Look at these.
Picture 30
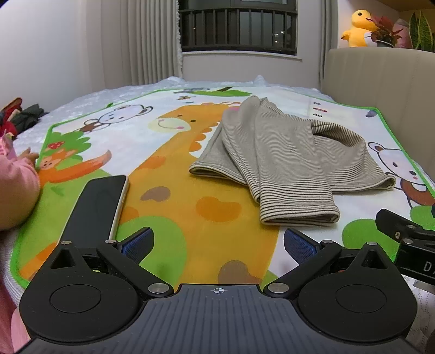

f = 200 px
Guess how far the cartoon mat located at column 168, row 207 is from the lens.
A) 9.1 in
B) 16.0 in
A
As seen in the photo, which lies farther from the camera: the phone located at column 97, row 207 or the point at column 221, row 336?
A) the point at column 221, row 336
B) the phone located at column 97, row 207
B
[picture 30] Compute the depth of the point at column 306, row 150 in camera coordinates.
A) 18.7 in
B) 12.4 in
B
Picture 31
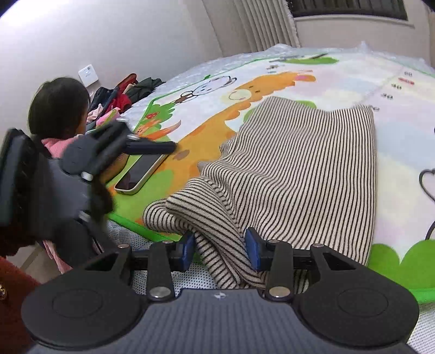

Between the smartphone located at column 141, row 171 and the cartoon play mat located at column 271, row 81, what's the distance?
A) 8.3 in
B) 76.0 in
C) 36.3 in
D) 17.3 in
D
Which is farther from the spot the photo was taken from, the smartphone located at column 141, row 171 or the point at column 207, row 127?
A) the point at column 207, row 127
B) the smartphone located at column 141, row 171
A
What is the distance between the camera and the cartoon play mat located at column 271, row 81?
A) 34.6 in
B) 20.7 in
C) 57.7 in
B
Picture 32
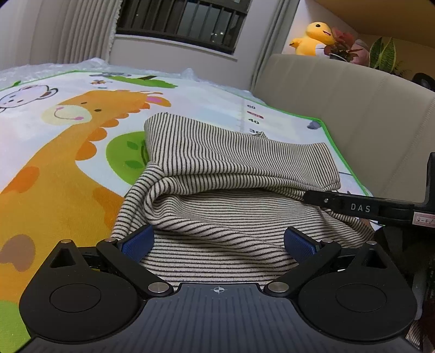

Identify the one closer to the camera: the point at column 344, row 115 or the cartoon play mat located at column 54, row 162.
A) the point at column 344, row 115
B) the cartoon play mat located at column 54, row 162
B
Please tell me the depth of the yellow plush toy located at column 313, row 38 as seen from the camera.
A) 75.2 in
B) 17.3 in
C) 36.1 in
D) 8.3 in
C
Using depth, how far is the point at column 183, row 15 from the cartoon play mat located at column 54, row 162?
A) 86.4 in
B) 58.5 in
A
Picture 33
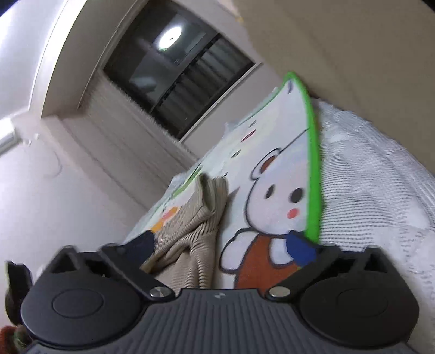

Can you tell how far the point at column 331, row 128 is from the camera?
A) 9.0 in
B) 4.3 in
A
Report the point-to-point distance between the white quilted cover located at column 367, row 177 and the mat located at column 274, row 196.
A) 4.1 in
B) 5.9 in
A
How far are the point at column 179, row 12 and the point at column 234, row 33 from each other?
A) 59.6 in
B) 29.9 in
B
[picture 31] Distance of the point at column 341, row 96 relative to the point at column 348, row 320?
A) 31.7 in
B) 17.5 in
B
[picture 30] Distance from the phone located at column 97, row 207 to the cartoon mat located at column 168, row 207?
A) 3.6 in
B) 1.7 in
A
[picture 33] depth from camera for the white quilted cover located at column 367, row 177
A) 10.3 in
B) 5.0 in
B
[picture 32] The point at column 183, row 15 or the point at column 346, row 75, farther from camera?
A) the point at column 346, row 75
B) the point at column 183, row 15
B
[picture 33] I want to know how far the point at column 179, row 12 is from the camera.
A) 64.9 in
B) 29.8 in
A
